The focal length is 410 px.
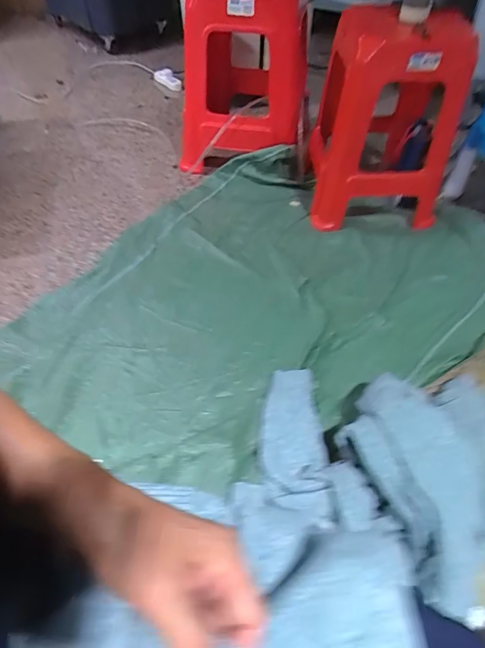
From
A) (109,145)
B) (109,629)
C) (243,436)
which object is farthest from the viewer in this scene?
(109,145)

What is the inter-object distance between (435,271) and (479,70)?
0.644 m

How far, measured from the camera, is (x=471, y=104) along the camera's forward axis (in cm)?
130.5

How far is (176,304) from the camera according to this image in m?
1.031

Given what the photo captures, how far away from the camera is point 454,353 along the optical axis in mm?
905

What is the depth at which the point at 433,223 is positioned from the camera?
3.861ft

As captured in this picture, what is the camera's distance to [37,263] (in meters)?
1.110

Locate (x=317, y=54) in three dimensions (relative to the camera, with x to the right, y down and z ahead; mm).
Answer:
(327, -1178, 1813)

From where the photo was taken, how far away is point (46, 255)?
1129 millimetres

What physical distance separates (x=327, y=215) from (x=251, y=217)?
22.1cm

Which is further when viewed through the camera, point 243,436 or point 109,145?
point 109,145

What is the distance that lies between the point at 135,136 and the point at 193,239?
590mm

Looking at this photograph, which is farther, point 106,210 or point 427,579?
point 106,210

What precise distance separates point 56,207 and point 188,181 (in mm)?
411

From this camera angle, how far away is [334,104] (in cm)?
106.7

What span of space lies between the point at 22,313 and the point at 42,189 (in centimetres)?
48.5

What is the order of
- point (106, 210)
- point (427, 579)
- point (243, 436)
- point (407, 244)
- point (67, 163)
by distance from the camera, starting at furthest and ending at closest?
point (67, 163) > point (106, 210) > point (407, 244) > point (243, 436) > point (427, 579)

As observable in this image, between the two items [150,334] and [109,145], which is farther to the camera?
[109,145]

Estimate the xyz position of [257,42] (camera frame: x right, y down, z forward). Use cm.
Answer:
(5.1, -95.1, 139.9)

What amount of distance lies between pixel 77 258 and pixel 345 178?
751mm

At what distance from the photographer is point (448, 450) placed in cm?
68.8

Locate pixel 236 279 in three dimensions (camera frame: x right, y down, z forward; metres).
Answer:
(-0.016, -0.118, 1.075)

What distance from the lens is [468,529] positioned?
0.633 m
